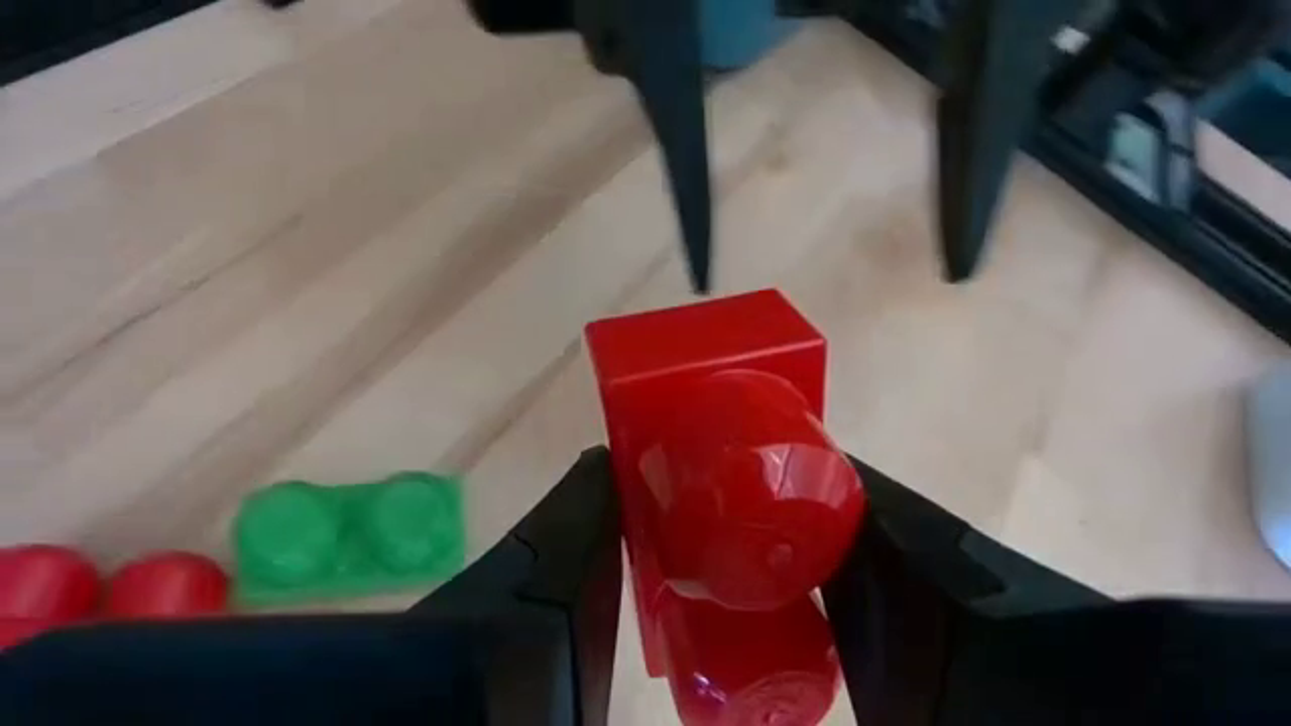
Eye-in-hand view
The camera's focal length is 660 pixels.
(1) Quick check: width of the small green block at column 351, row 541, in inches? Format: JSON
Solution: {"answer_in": 1.2}
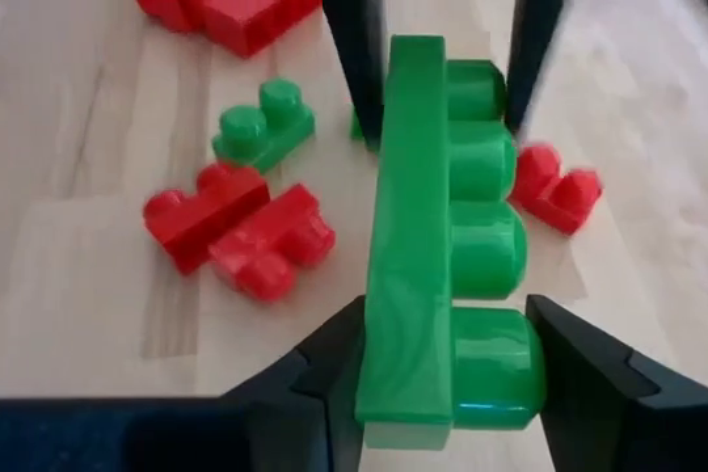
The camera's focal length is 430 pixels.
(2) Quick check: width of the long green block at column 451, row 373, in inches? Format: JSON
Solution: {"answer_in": 1.5}
